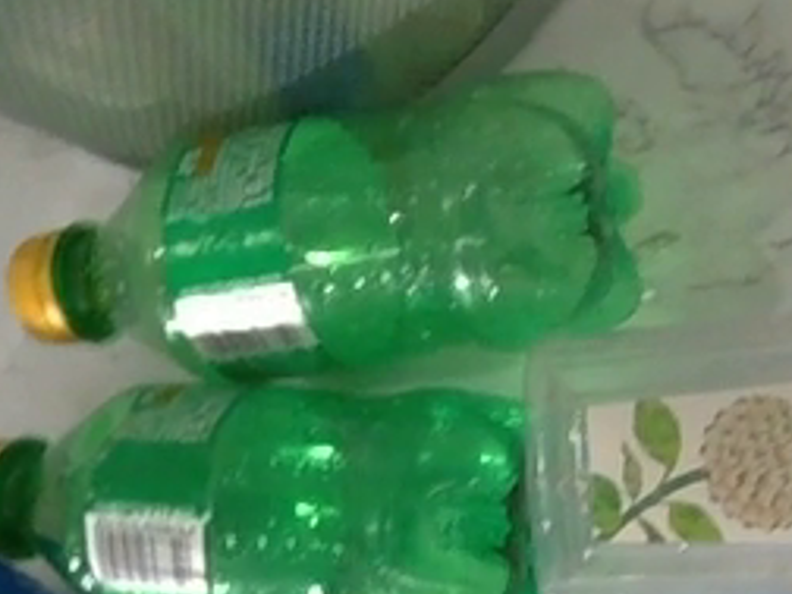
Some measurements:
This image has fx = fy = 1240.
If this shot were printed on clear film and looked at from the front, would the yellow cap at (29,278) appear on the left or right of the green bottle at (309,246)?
Left
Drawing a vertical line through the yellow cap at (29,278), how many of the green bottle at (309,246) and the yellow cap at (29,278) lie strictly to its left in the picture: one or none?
None
